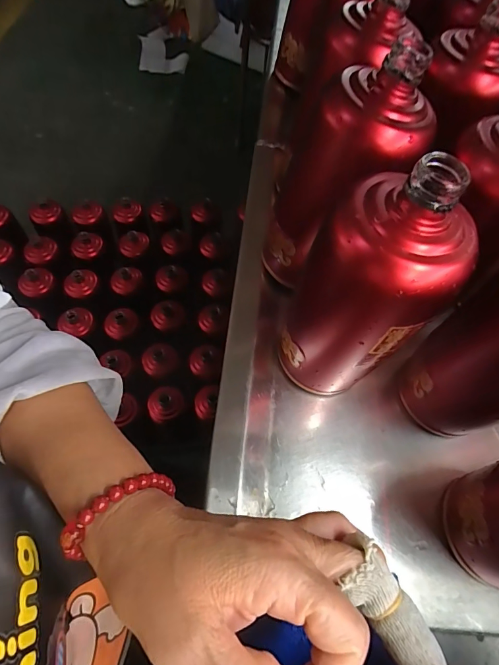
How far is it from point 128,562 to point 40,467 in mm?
82

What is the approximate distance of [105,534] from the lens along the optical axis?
17.0 centimetres

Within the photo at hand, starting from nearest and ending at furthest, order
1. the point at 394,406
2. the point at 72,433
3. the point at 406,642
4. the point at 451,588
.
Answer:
the point at 406,642
the point at 72,433
the point at 451,588
the point at 394,406

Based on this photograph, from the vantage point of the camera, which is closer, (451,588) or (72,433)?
(72,433)

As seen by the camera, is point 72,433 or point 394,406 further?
point 394,406

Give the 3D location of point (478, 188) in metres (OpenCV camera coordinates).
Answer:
(0.153, -0.096, 0.254)

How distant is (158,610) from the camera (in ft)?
0.461

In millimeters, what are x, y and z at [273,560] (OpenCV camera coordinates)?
(10, 92, 151)

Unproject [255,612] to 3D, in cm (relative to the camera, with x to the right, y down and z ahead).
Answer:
(0.2, 11.1, 14.7)

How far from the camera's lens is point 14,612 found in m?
0.159

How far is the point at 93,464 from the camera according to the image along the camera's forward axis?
7.78 inches

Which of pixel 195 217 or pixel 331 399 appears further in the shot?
pixel 195 217

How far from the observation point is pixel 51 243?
89.4 cm

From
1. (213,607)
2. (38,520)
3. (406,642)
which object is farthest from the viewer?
(38,520)

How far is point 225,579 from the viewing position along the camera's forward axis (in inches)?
5.76

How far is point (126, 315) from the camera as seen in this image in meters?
0.794

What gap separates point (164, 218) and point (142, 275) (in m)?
0.176

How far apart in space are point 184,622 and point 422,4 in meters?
0.560

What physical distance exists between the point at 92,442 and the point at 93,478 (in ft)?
0.079

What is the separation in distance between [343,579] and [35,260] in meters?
0.936

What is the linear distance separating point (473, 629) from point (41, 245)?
3.241 ft

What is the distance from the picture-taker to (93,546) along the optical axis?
17.1 centimetres

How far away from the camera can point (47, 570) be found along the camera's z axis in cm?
19.0
